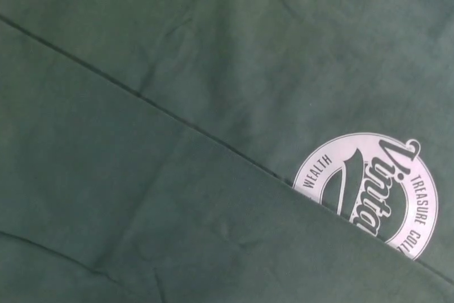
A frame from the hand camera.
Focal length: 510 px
The true width of the logo is 5.3 centimeters.
In real life, the logo is about 7.5 centimeters long.
The logo lies at roughly 29.5 centimeters from the camera.
